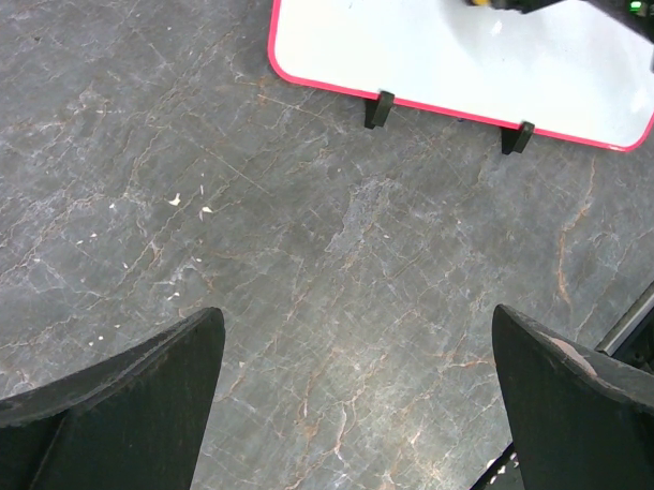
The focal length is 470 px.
Q: Does reaching the glossy whiteboard at (549, 67) mean moving the hand left or right?
A: Right
Q: how much further forward from the jaw tips to the glossy whiteboard at (549, 67)
Report lengths in cm.
A: 34.7 centimetres
